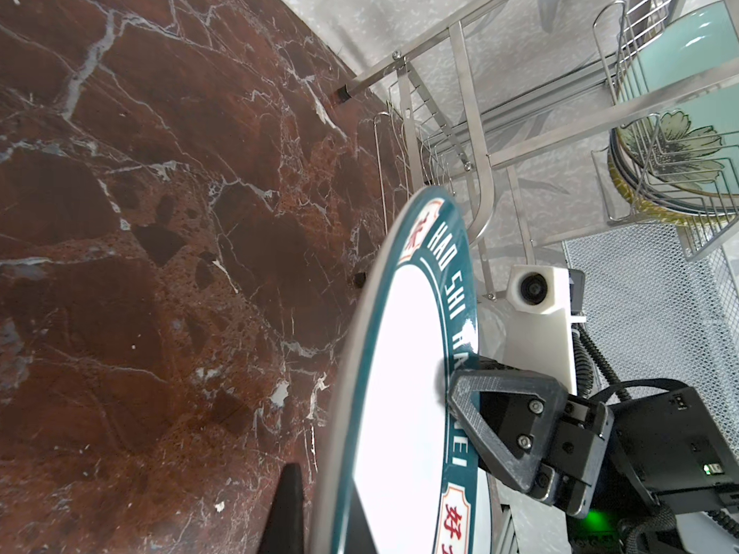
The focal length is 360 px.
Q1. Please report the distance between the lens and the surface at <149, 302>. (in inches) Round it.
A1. 7 inches.

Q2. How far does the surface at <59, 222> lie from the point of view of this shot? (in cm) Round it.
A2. 15 centimetres.

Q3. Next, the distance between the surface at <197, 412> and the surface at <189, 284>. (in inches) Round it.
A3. 3 inches.

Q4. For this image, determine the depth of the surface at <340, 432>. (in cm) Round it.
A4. 7 centimetres.

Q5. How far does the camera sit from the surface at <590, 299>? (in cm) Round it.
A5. 71 centimetres.

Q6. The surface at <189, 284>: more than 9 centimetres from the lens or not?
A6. Yes.

